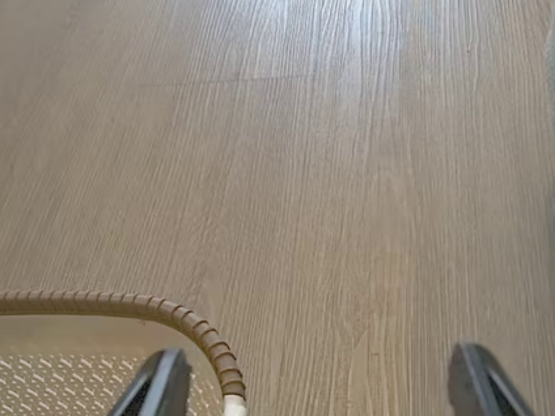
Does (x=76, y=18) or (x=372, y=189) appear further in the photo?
(x=76, y=18)

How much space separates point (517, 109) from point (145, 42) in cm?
40.2

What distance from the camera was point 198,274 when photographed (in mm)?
517

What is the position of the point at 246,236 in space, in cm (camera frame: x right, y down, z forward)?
(-2.5, 2.4, 53.3)

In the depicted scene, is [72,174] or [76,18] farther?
[76,18]

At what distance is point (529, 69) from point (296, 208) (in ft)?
0.846

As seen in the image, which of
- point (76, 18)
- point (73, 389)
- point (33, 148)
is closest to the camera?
point (73, 389)

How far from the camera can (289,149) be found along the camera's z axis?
589 millimetres

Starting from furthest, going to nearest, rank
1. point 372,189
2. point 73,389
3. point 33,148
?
point 33,148 > point 372,189 > point 73,389

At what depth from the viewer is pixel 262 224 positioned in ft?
1.766

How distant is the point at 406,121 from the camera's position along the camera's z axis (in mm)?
588

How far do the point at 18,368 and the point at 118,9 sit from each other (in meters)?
0.536

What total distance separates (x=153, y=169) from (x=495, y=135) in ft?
0.998

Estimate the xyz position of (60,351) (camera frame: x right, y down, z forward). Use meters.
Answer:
(-0.113, 0.076, 0.343)

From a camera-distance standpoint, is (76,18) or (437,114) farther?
(76,18)

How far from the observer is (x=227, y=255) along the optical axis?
0.524 m

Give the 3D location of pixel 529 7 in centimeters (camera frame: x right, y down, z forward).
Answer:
(25.4, -20.1, 65.9)

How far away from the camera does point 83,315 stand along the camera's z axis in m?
0.320

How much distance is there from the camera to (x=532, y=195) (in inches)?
20.03

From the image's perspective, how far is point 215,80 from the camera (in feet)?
2.203

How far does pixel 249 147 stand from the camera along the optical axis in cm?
60.0

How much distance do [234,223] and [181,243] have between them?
4.7 cm

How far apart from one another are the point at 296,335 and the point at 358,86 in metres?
0.271
